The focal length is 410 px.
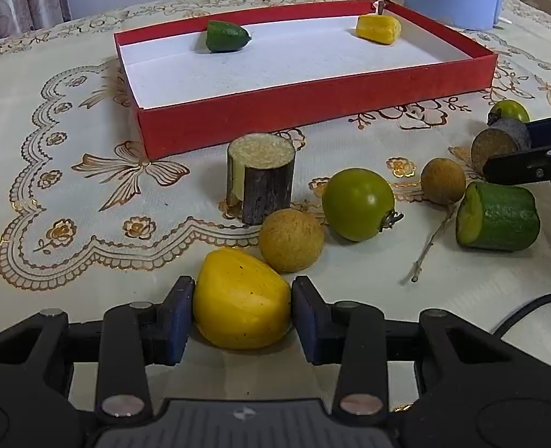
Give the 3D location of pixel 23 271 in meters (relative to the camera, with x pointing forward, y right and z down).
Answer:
(0.179, -0.128, 0.027)

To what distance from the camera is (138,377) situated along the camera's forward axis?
71 mm

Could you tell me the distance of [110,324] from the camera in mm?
89

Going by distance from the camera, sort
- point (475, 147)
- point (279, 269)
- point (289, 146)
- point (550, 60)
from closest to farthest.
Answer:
point (279, 269) < point (289, 146) < point (475, 147) < point (550, 60)

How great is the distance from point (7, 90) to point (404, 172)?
1.238ft

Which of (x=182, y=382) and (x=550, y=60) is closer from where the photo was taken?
(x=182, y=382)

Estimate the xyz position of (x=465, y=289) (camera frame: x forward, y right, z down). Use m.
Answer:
(0.178, 0.091, 0.033)

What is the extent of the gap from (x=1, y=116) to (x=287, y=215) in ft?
0.946

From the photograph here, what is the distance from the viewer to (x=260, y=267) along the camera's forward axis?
0.484 feet

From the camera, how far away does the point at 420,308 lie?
172 millimetres

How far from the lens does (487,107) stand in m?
0.313

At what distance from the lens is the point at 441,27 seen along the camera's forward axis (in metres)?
0.366

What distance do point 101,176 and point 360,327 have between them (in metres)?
0.198

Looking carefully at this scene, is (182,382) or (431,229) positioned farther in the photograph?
(431,229)

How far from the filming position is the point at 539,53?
441 millimetres

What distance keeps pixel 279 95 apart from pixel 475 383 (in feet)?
0.699

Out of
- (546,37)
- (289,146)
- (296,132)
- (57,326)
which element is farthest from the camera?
(546,37)

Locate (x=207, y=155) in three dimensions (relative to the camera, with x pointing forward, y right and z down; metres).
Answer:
(0.250, -0.043, -0.043)

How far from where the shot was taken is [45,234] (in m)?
0.197

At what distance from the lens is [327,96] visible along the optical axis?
0.856ft

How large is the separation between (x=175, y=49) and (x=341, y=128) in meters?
0.203

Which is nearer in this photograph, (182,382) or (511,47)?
(182,382)

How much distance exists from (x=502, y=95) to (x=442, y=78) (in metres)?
0.095
